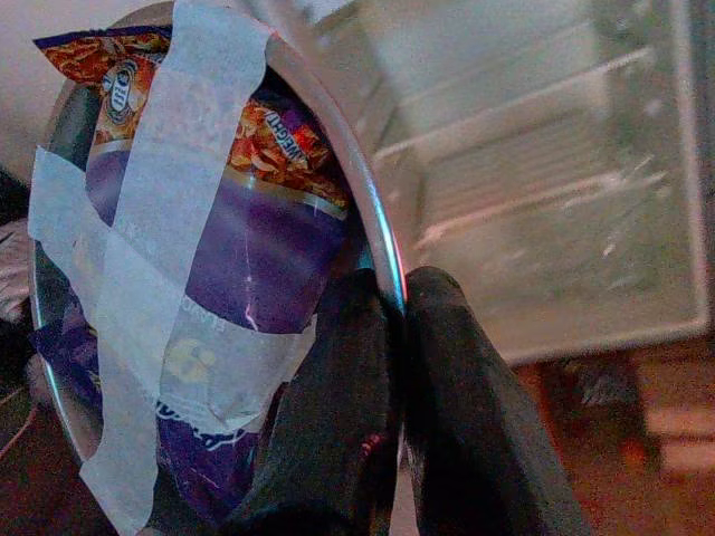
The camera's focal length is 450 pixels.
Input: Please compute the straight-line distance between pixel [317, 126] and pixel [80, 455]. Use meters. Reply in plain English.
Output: Measured in 3D, the distance from pixel [317, 126] to pixel [80, 455] is 0.149 metres.
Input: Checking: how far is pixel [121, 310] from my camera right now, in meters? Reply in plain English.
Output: Pixel [121, 310] appears at a camera distance of 0.124 metres.
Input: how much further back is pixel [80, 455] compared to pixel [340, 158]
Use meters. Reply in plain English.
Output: Subtracting the depth of pixel [340, 158] from that of pixel [80, 455] gives 0.067 metres.
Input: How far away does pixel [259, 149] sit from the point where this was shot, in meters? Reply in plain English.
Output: From the lens, pixel [259, 149] is about 0.105 metres away.
